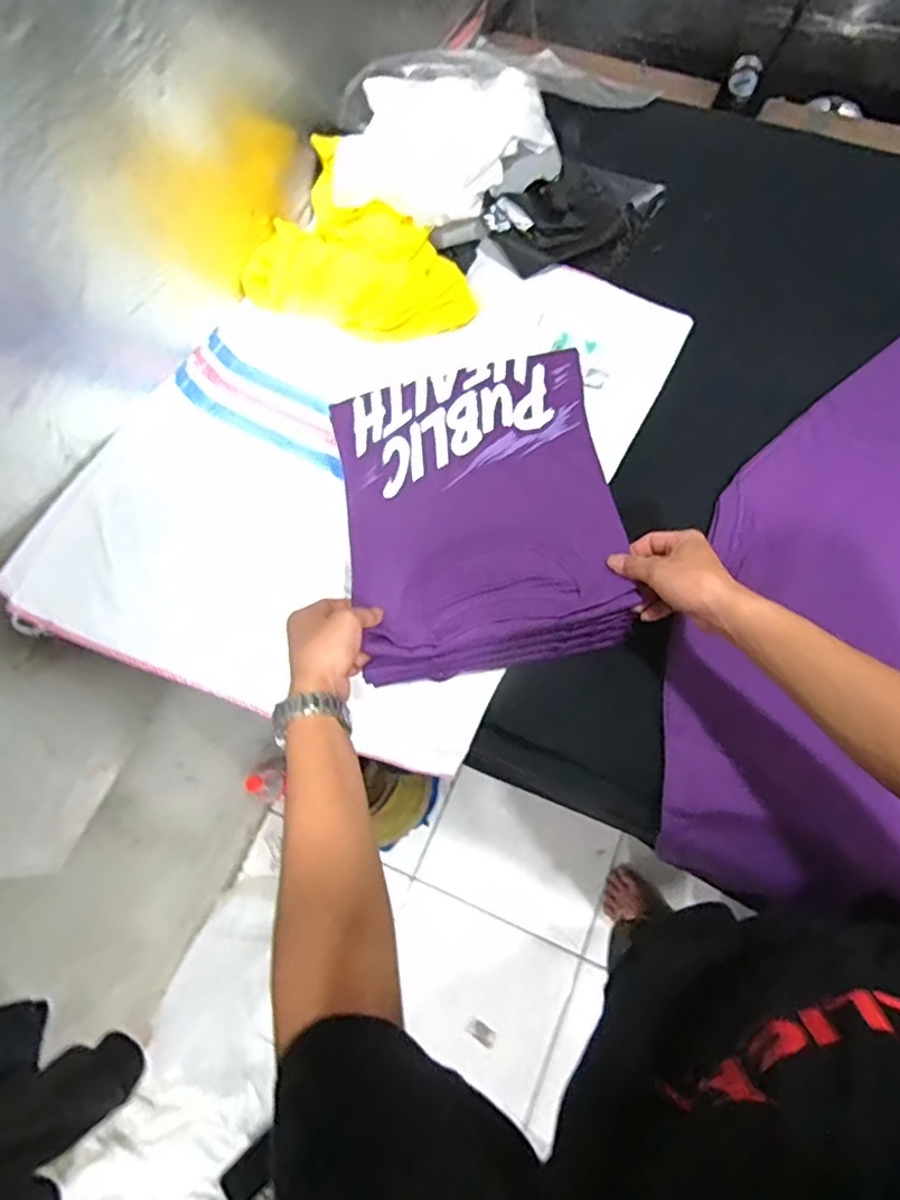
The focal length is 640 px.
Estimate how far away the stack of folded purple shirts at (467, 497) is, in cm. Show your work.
Edges: (448, 372), (507, 667)
Actual size ≈ 32.3 cm
Size in the image = √((507 - 448)² + (667 - 372)²) = 301 px
Depth = focal length · actual size / size in the image = 640 · 32.3 / 301 = 68.7 cm
